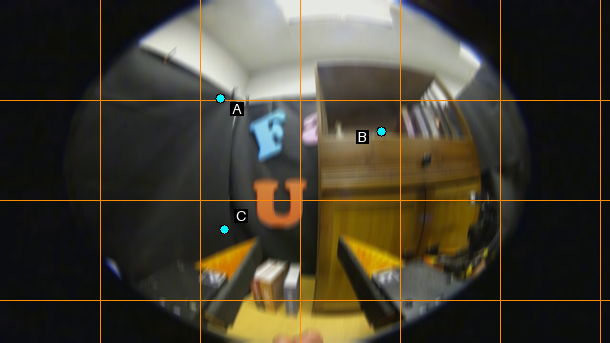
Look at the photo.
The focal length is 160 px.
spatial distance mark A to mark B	1.027m
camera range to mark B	0.731m
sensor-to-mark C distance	0.693m
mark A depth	0.790m
